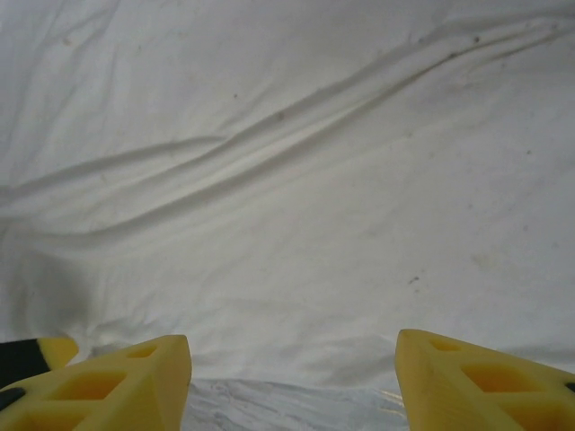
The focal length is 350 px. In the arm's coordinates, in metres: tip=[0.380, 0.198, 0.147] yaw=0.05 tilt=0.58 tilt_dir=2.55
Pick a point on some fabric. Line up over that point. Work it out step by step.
Fabric: at (282, 183)
Where the gripper would land: (393, 253)
Error right in the picture ≈ -0.071 m
Error up in the picture ≈ 0.042 m
Picture right, in the arm's axes = (cos(yaw), sin(yaw)) = (cos(0.05), sin(0.05)) = (0.999, 0.050)
Picture up, in the arm's axes = (-sin(yaw), cos(yaw)) = (-0.050, 0.999)
Move = error right · picture right + error up · picture up = -0.071 · (0.999, 0.050) + 0.042 · (-0.050, 0.999) = (-0.073, 0.038) m
New position = tip + move = (0.380, 0.198) + (-0.073, 0.038) = (0.307, 0.236) m
Distance to move = √((-0.073)² + 0.038²) = 0.082 m
Already lined up (within 0.02 m)? 0.082 ≥ 0.02, so no
